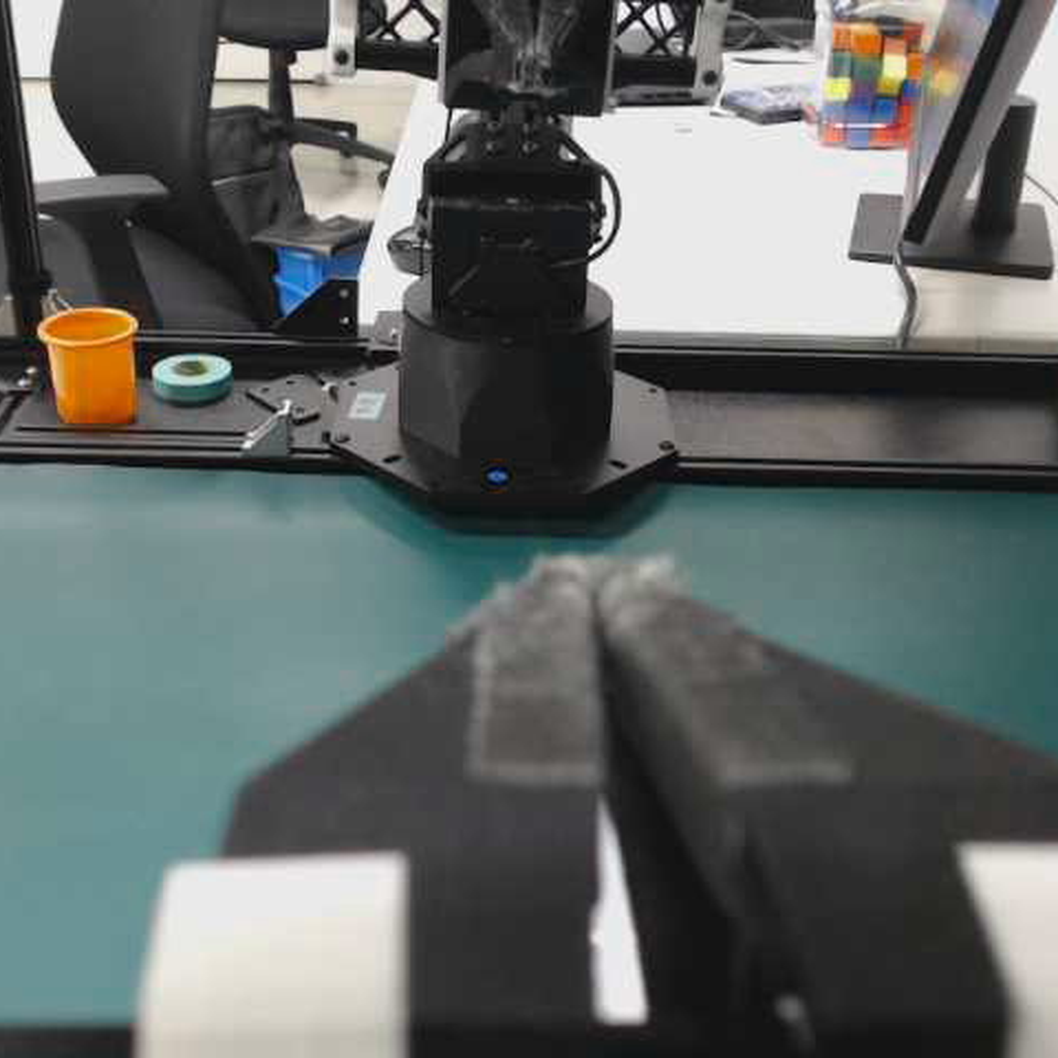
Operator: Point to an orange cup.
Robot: (91, 364)
